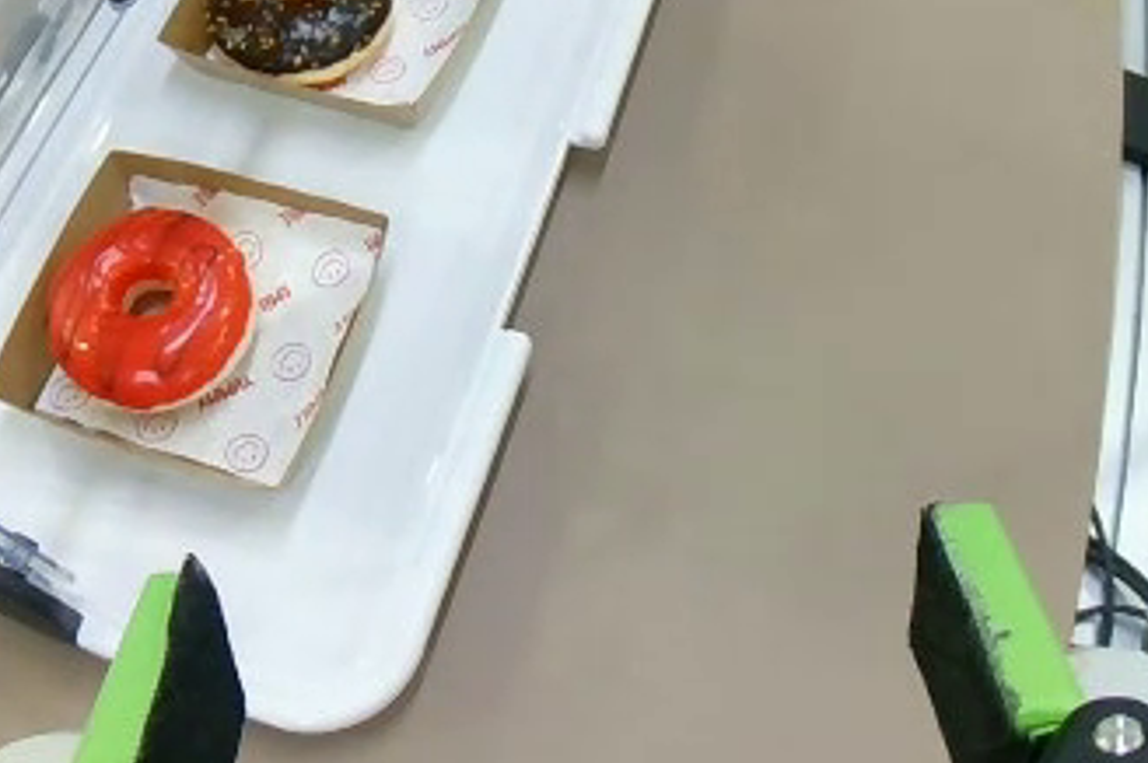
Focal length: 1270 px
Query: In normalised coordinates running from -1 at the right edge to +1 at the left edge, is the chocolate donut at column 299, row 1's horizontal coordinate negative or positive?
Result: Positive.
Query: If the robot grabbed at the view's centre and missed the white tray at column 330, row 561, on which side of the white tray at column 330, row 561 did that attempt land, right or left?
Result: Right.
